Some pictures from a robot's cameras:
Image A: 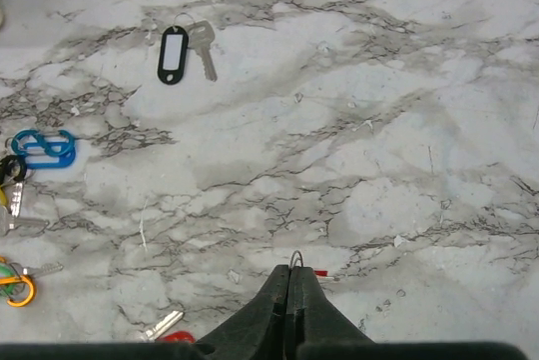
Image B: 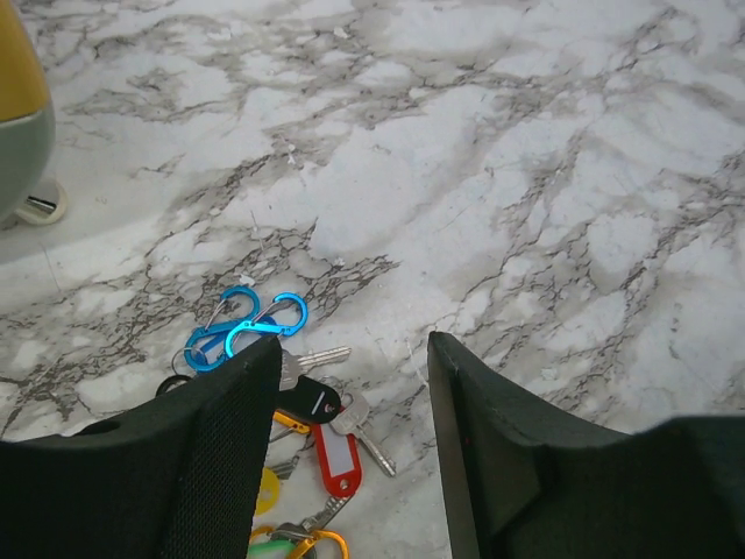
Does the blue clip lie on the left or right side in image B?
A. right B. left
B. left
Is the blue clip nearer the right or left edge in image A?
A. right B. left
B. left
